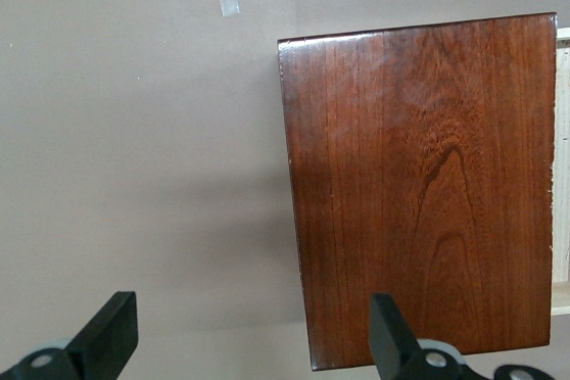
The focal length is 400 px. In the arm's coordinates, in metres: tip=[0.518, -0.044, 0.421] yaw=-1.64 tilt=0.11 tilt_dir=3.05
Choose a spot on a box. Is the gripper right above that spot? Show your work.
Box: at (424, 184)
Going straight down, the gripper lands at: (272, 136)
Error right in the image ≈ 0.152 m
Error up in the image ≈ -0.017 m
Image right, in the arm's axes = (cos(yaw), sin(yaw)) = (cos(-1.64), sin(-1.64)) = (-0.069, -0.998)
Image up, in the arm's axes = (-sin(yaw), cos(yaw)) = (0.998, -0.069)
Move = error right × image right + error up × image up = 0.152 × (-0.069, -0.998) + (-0.017) × (0.998, -0.069) = (-0.027, -0.151) m
New position = tip + move = (0.518, -0.044) + (-0.027, -0.151) = (0.491, -0.195) m
Length of the move = √((-0.027)² + (-0.151)²) = 0.153 m
Lined up (within 0.02 m)? 0.153 ≥ 0.02, so no
